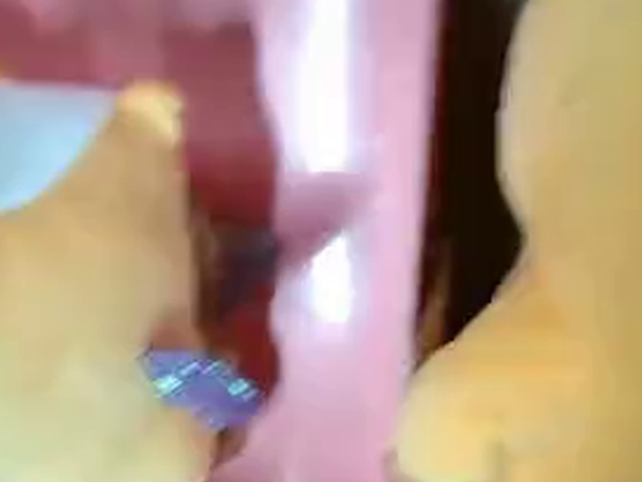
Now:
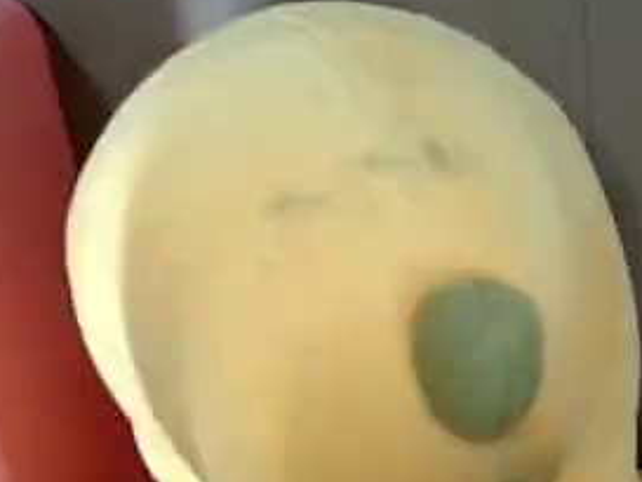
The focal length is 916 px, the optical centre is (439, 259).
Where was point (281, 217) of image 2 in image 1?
out of view
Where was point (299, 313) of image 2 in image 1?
out of view
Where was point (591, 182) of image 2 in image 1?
out of view
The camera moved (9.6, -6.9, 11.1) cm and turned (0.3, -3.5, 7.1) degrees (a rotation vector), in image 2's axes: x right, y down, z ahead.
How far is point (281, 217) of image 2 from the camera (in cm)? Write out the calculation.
Same point in image 1: out of view, so can't triangulate
Depth ≈ 12.3 cm
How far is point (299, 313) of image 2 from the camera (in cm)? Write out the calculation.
Same point in image 1: out of view, so can't triangulate
Depth ≈ 11.8 cm
